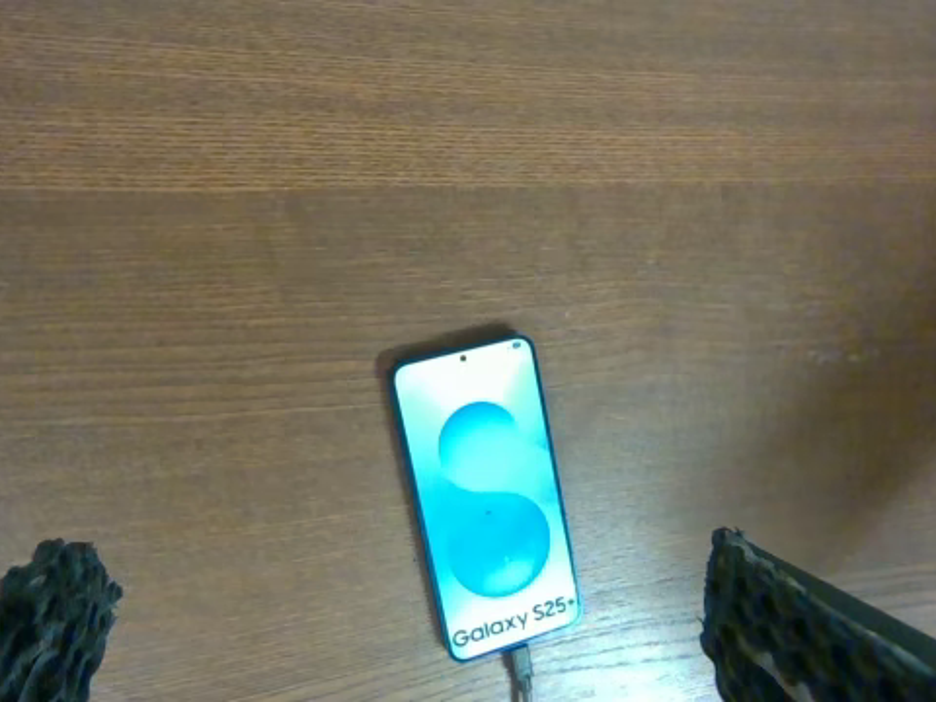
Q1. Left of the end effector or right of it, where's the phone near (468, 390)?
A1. Compared with the jaws, the phone near (468, 390) is off to the right.

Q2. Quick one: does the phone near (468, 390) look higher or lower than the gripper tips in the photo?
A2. In the photo, the phone near (468, 390) appears higher than the gripper tips.

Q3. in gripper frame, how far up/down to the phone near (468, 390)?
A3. For the arm to point straight at the phone near (468, 390), its up/down shift in the gripper's own frame is 0.082 m down.

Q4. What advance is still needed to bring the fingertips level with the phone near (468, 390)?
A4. Counting only the direction the gripper points, the phone near (468, 390) is ahead of the jaw tips by 0.201 m.

